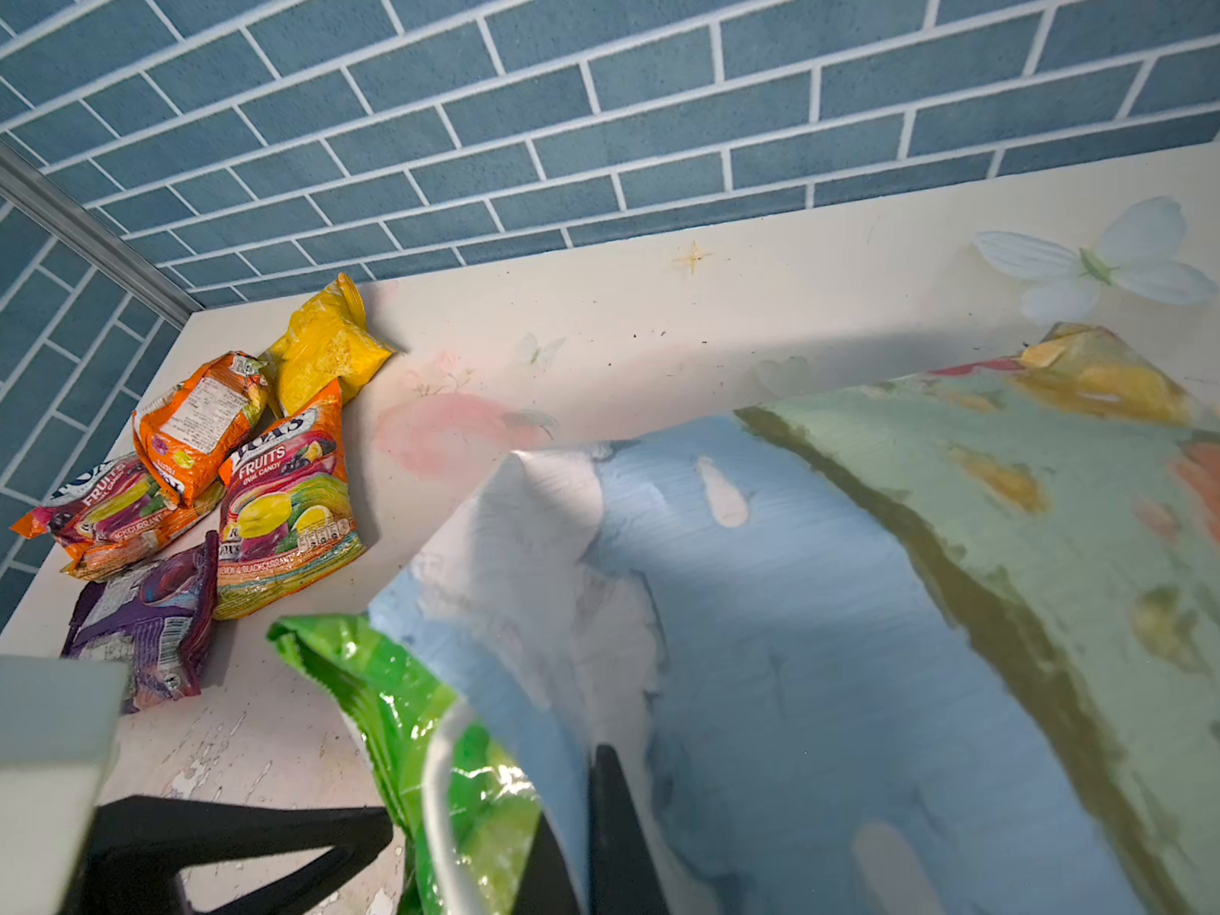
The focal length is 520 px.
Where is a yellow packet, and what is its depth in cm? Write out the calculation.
Position in the image: (327, 348)
Edge pixels: (290, 317), (355, 394)
Span in the image = sqrt((355 - 290)**2 + (394 - 317)**2) = 101 px
True span ~ 10.0 cm
Distance from the camera = focal length * true span / span in the image = 520 * 10.0 / 101 = 51.5 cm
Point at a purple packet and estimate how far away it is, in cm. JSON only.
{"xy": [144, 614], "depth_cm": 39.3}
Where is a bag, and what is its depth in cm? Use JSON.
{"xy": [200, 421], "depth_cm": 45.1}
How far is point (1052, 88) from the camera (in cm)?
33.8
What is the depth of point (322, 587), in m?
0.401
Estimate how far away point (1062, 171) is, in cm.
35.7
